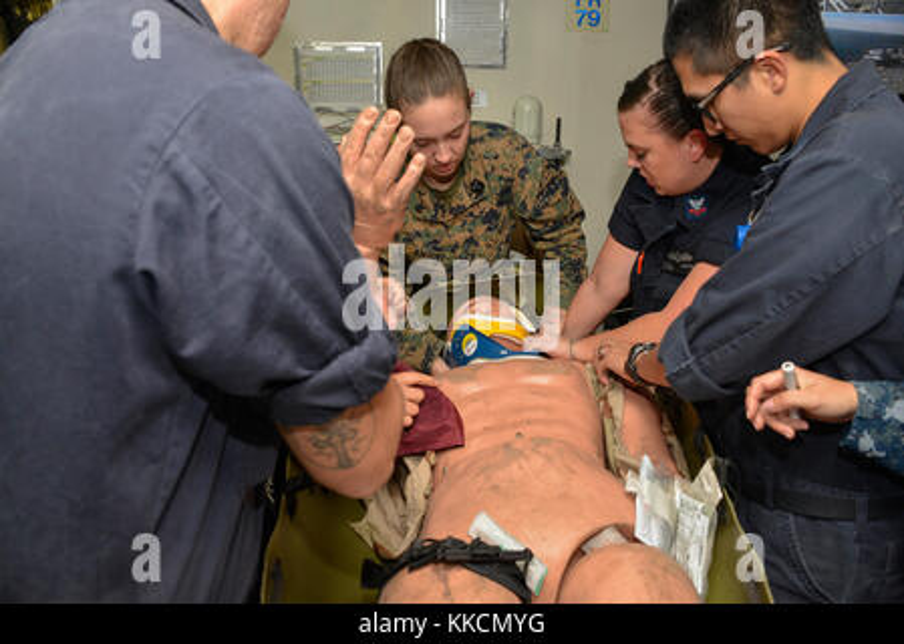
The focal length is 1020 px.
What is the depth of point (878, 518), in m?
1.671
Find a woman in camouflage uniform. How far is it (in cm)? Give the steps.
Location: (474, 188)
Edge pixels: (425, 39), (562, 304)
Apparent size = √((562 − 425)² + (304 − 39)²) = 298 px
Physical size ≈ 74.8 cm
Distance from the camera = focal length × physical size ÷ apparent size = 1020 × 74.8 ÷ 298 = 256.0 cm
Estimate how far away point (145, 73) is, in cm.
123.8
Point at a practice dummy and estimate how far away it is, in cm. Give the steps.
Location: (538, 486)
Edge pixels: (458, 312), (598, 598)
Apparent size = √((598 − 458)² + (598 − 312)²) = 318 px
Physical size ≈ 53.2 cm
Distance from the camera = focal length × physical size ÷ apparent size = 1020 × 53.2 ÷ 318 = 170.6 cm
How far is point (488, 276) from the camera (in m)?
2.643
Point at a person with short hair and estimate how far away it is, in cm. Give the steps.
Location: (661, 218)
Edge pixels: (613, 367), (677, 77)
Apparent size = √((677 − 613)² + (367 − 77)²) = 297 px
Physical size ≈ 62.8 cm
Distance from the camera = focal length × physical size ÷ apparent size = 1020 × 62.8 ÷ 297 = 215.7 cm
